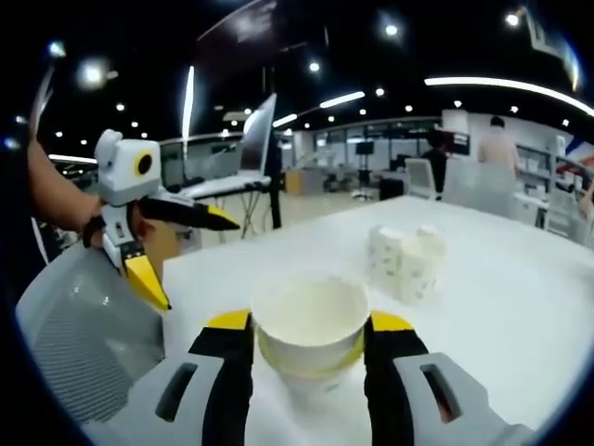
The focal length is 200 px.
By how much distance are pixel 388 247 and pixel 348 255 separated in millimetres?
138

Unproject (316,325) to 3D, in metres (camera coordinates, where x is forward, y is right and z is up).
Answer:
(0.089, 0.005, -0.049)

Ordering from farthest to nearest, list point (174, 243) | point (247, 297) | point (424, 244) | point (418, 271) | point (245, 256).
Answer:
point (174, 243), point (245, 256), point (247, 297), point (424, 244), point (418, 271)

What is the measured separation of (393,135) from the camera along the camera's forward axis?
466.4 centimetres

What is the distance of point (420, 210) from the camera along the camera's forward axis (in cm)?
75.4

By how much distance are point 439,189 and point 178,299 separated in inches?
86.26

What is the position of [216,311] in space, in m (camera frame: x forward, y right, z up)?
(0.248, -0.132, -0.125)

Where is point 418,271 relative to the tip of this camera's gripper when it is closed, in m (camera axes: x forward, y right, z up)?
(0.095, 0.134, -0.004)

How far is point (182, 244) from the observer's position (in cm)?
162.2

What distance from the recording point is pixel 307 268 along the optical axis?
36.6 cm

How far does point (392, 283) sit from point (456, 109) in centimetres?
546.4

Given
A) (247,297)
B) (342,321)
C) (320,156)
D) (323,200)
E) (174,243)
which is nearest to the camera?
(342,321)

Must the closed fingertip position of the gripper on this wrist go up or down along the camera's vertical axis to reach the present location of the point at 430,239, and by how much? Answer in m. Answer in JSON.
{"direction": "up", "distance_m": 0.034}

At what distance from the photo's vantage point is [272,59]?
1.357 ft

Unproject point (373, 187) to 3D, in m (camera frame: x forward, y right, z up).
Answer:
(5.142, 1.849, 1.072)

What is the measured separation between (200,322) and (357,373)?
0.213m

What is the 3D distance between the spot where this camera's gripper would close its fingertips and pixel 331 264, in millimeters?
254

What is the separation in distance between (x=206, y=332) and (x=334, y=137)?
19.044ft

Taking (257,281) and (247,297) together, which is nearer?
(247,297)

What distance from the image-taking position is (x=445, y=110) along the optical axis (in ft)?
11.065

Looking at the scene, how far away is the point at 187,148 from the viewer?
16.299ft

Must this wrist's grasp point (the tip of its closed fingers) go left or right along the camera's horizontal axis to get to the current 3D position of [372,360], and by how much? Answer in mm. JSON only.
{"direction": "right", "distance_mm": 18}

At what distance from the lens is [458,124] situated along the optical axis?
326.0cm

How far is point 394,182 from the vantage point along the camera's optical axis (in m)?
4.052

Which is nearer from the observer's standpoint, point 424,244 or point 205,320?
point 205,320

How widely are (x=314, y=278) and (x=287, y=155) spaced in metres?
5.883

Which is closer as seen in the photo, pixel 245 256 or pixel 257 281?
pixel 257 281
